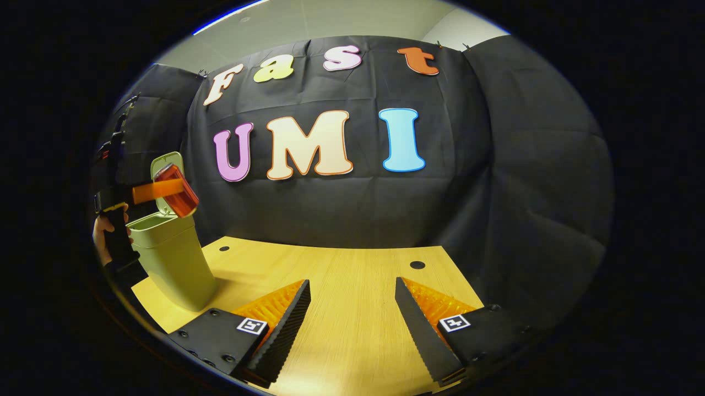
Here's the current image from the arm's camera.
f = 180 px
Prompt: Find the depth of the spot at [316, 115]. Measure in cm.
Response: Looks like 65.1cm.

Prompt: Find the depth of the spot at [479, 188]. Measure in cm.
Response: Looks like 66.0cm.

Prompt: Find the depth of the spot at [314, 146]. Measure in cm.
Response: Looks like 67.0cm.

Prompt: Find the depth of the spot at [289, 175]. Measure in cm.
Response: Looks like 69.7cm.

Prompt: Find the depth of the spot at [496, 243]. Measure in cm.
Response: Looks like 62.2cm.

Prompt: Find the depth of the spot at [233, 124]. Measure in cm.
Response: Looks like 65.1cm.

